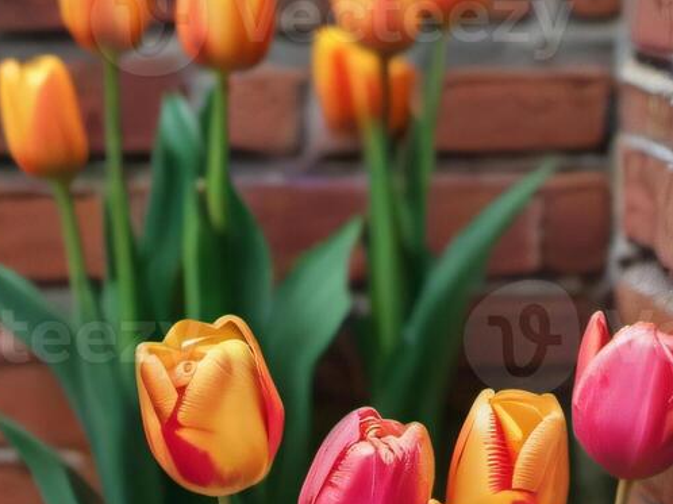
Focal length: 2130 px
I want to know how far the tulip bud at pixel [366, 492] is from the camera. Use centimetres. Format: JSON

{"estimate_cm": 76}

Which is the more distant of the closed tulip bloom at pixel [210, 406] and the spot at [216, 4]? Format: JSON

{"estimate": "spot at [216, 4]"}

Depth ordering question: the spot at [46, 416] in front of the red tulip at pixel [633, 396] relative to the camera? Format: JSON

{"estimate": false}

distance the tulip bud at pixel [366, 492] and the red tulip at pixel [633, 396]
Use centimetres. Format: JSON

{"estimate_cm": 12}

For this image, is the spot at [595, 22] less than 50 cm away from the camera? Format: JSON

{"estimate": false}

